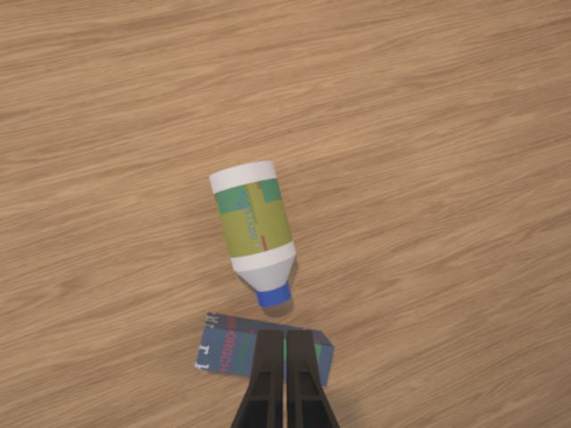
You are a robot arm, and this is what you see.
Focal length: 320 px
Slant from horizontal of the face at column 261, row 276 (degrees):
38
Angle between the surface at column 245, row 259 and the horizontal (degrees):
36
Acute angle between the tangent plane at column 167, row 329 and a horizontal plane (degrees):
0
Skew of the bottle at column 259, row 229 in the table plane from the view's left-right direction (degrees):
75
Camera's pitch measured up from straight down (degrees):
10
